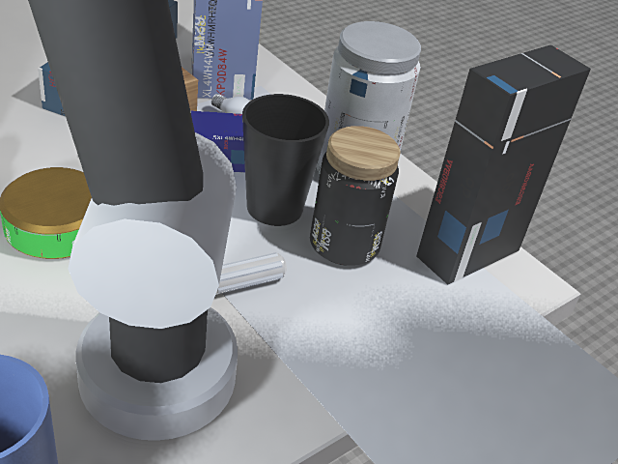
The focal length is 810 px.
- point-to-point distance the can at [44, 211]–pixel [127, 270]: 22.9 centimetres.
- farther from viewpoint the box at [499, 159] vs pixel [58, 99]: Pixel [58, 99].
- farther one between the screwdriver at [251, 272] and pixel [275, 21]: Pixel [275, 21].
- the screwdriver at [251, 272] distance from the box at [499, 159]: 21.1 centimetres.
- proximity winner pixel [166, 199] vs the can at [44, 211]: Pixel [166, 199].
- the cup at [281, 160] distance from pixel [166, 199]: 23.5 centimetres.
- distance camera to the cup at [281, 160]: 65.8 centimetres.
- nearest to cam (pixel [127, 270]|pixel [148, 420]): Pixel [127, 270].
